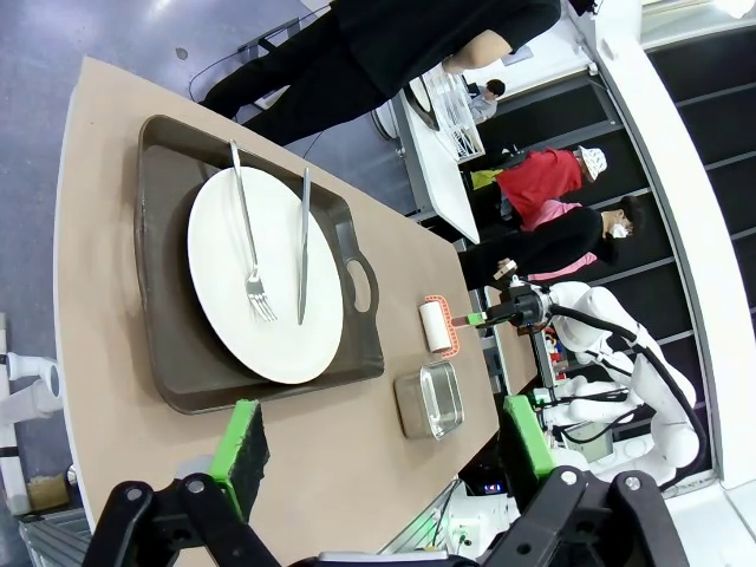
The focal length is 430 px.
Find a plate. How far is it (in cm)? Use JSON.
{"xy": [225, 284], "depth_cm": 41.2}
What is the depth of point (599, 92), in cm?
380.7
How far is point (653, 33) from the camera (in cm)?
324.4
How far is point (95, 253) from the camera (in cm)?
30.1
